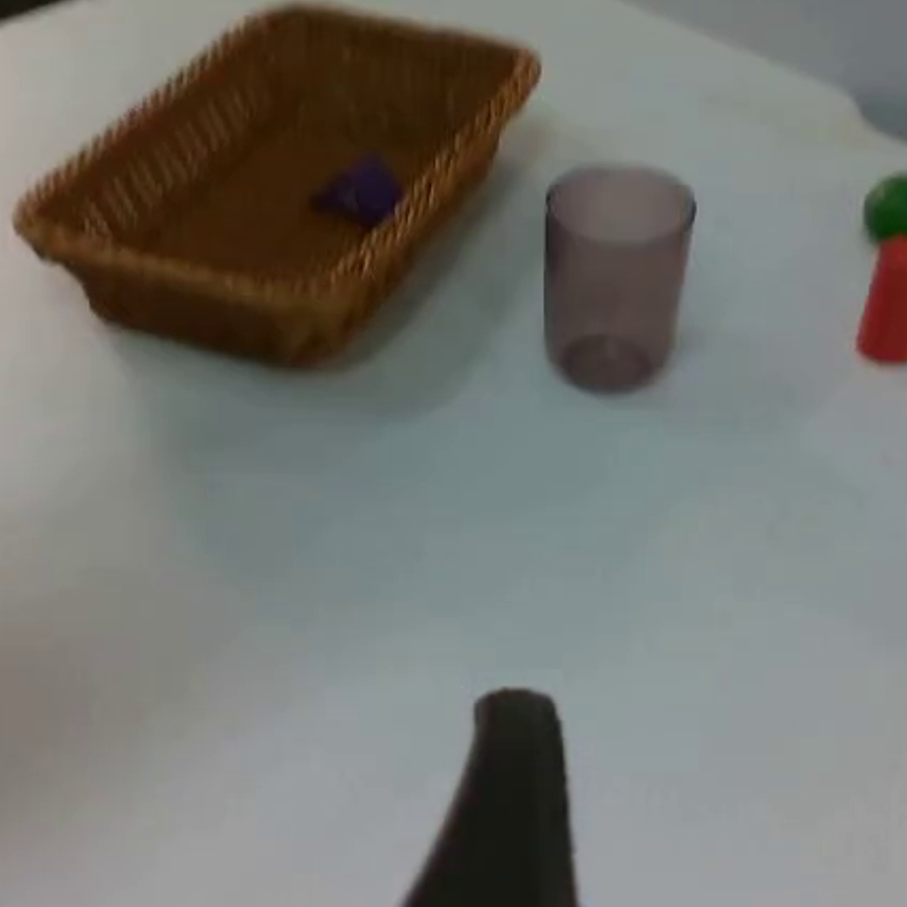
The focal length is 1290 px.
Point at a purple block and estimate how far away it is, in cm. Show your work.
Position in the image: (364, 194)
Opposite edges: (340, 216), (389, 172)
Size in the image = sqrt((389 - 340)^2 + (216 - 172)^2) = 66 px
True size ≈ 3.9 cm
Distance = focal length * true size / size in the image = 1290 * 3.9 / 66 = 76.2 cm
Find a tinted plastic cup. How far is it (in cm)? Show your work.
Position in the image: (619, 221)
Opposite edges: (621, 166), (621, 389)
Size in the image = 389 - 166 = 223 px
True size ≈ 10.8 cm
Distance = focal length * true size / size in the image = 1290 * 10.8 / 223 = 62.5 cm
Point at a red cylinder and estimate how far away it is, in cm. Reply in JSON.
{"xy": [905, 264], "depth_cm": 62.4}
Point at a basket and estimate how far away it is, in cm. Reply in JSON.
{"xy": [187, 228], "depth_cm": 76.1}
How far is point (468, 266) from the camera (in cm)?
73.0
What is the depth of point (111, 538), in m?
0.58
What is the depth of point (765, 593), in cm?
54.4
